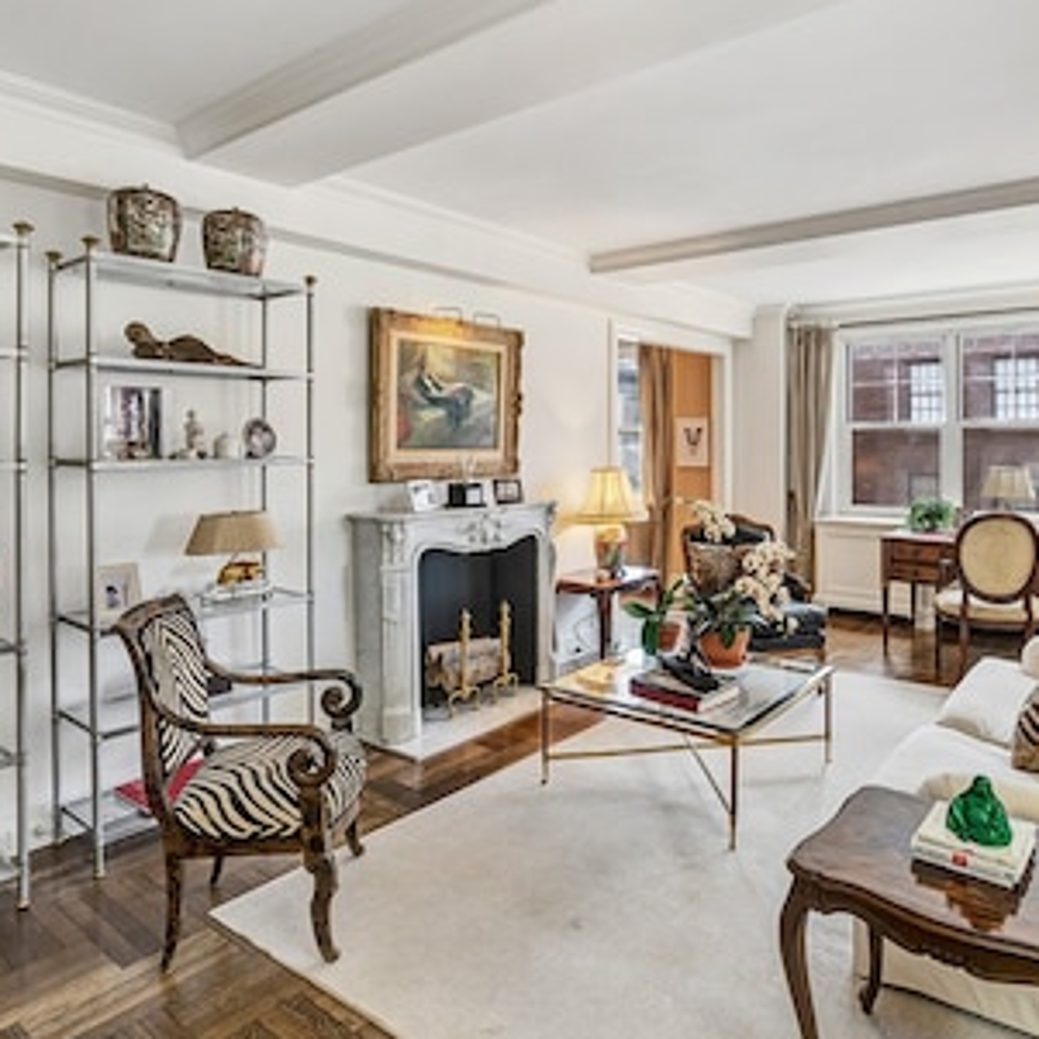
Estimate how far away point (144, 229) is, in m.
2.871
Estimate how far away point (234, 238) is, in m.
3.117
